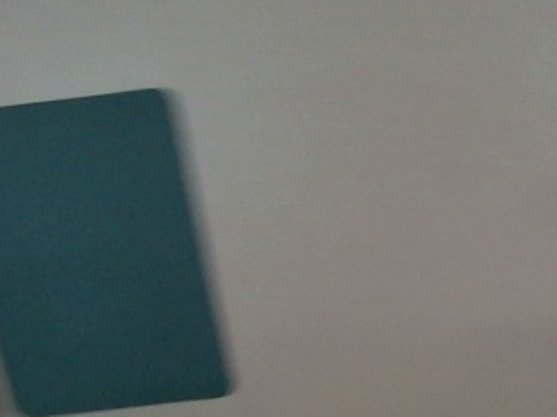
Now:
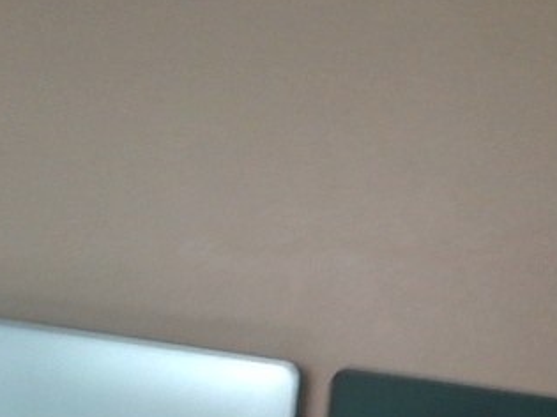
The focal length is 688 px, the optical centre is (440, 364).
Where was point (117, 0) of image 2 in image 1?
out of view
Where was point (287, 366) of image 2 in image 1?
out of view
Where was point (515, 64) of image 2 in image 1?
out of view
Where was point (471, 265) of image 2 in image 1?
out of view
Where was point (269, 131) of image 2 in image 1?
out of view
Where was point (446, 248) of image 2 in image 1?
out of view
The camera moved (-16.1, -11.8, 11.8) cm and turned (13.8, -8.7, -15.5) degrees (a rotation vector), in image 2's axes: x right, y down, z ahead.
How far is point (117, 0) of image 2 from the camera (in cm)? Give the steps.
Match in image 1: out of view, so can't triangulate
Estimated depth: about 39.4 cm
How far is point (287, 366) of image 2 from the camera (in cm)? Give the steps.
Match in image 1: out of view, so can't triangulate
Estimated depth: about 37.9 cm
